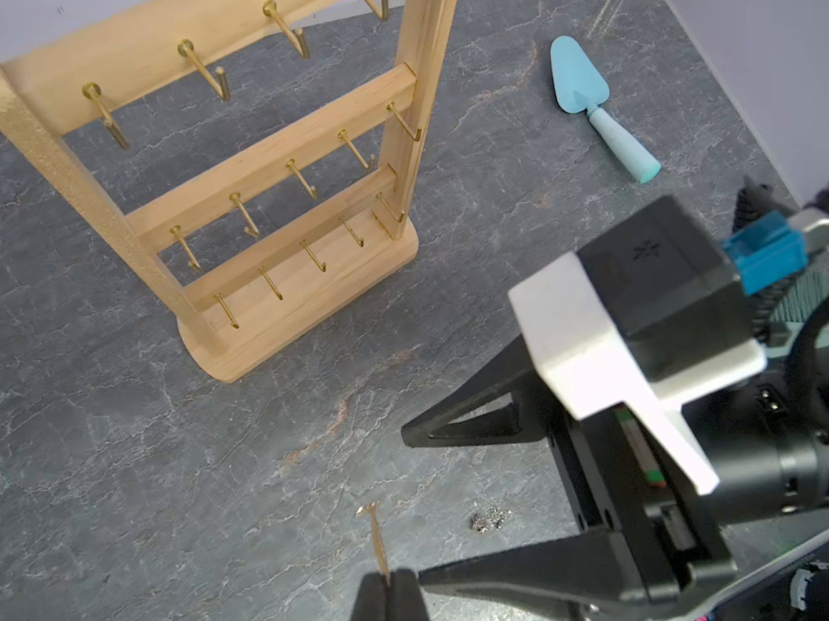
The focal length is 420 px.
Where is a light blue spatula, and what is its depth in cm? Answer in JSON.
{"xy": [582, 91], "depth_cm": 51.6}
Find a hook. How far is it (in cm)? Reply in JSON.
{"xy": [187, 53], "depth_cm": 16.9}
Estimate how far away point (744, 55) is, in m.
0.539
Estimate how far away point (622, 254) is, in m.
0.120
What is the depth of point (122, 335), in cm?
40.5
